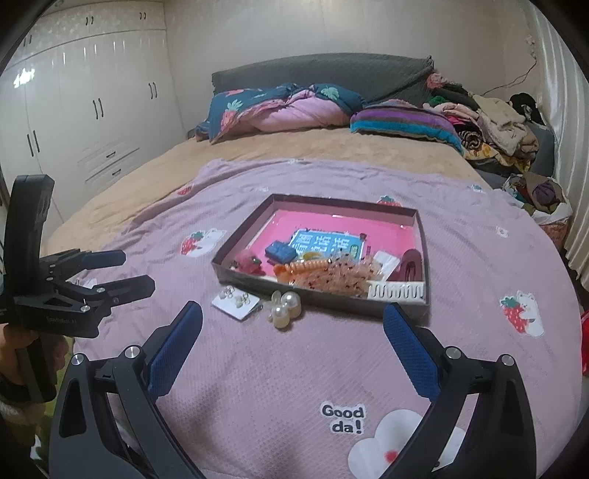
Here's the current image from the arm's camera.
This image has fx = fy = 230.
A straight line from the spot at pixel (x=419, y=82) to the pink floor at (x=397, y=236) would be 1899 mm long.
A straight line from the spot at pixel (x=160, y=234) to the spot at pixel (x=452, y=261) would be 604 mm long.
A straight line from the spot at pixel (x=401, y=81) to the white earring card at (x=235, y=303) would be 2103 mm long.
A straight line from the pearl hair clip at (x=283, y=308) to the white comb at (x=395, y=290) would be 134 mm long.
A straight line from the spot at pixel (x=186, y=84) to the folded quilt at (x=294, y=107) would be 1954 mm long.
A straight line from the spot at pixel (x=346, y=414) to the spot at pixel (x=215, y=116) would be 1572 mm long.
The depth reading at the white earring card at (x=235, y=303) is 291 mm.
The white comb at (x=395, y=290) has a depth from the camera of 242 mm.
